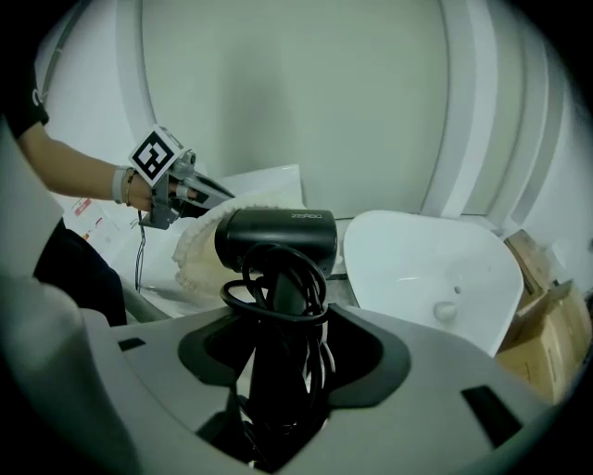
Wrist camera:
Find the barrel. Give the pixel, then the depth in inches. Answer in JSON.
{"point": [277, 236], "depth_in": 4.8}
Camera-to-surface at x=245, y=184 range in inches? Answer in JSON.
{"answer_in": 21.7}
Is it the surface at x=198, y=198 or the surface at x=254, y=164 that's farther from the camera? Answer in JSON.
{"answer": "surface at x=254, y=164"}
